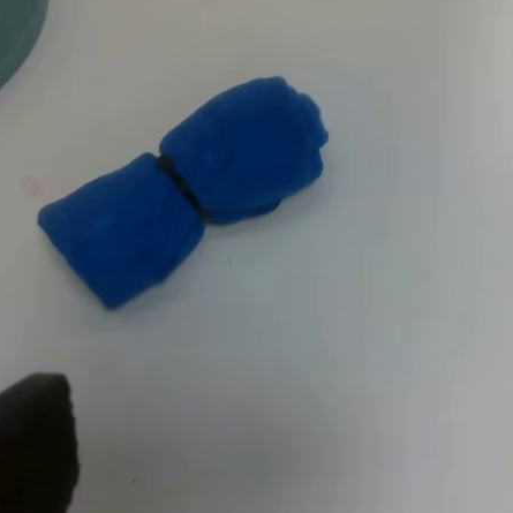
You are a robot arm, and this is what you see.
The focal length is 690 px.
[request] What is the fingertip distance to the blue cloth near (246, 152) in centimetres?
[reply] 27.3 cm in a straight line.
